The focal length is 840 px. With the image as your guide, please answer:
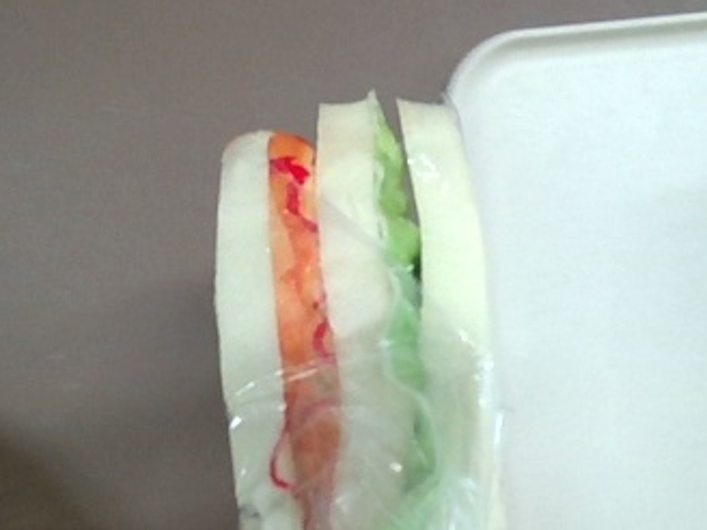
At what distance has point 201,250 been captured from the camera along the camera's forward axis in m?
0.372

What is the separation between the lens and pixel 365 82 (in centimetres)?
36.1

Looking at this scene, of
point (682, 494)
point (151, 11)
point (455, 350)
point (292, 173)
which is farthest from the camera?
point (151, 11)

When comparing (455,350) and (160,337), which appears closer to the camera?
(455,350)

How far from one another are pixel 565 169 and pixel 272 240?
0.727 ft

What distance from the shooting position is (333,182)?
162 mm

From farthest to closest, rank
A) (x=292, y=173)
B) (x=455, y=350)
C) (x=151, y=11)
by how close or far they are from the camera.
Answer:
(x=151, y=11) → (x=292, y=173) → (x=455, y=350)

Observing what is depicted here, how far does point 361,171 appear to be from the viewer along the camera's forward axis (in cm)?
16.3

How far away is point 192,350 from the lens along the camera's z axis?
0.373m

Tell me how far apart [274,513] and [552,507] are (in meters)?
0.252

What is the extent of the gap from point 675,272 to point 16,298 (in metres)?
0.286

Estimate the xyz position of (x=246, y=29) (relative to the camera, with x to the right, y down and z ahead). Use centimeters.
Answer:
(-4.3, -9.8, 36.7)

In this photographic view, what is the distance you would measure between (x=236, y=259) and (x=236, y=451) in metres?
0.036

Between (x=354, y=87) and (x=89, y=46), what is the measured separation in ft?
0.372

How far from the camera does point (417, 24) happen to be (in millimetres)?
357

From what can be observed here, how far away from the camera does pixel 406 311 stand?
14.8cm

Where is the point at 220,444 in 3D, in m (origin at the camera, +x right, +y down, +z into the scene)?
(-0.058, 0.080, 0.373)

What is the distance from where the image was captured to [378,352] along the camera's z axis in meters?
0.142

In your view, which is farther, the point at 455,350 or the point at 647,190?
the point at 647,190

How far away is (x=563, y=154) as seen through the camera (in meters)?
0.349

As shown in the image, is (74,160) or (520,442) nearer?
(520,442)

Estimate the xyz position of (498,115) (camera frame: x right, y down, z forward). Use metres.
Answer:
(0.061, -0.062, 0.351)

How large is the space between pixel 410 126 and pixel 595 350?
0.688 feet
